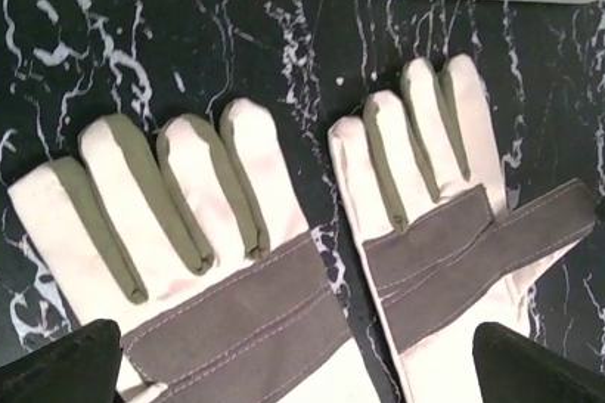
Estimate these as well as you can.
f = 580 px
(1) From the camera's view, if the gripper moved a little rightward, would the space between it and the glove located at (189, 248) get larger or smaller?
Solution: larger
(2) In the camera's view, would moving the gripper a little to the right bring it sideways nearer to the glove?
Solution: no
